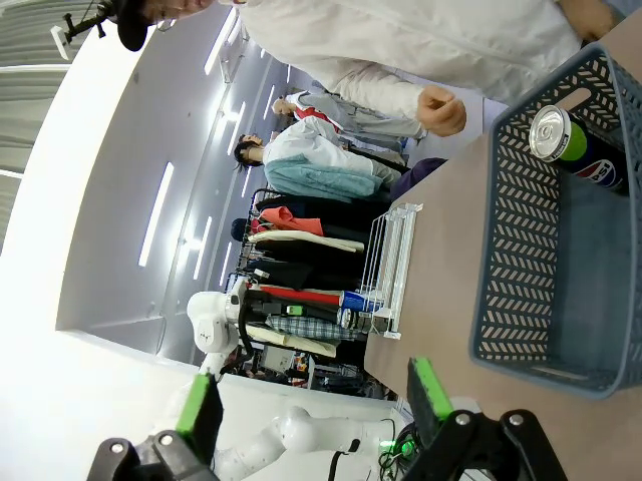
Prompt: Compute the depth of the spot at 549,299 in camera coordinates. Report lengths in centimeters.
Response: Approx. 41.5 cm

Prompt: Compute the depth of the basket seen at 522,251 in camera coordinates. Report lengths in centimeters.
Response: Approx. 40.6 cm

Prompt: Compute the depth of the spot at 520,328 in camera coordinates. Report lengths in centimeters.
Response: Approx. 39.4 cm

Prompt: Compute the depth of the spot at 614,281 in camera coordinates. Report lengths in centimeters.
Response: Approx. 31.2 cm

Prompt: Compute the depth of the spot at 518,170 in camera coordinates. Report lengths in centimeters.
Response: Approx. 40.9 cm

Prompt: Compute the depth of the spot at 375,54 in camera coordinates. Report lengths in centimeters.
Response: Approx. 60.2 cm

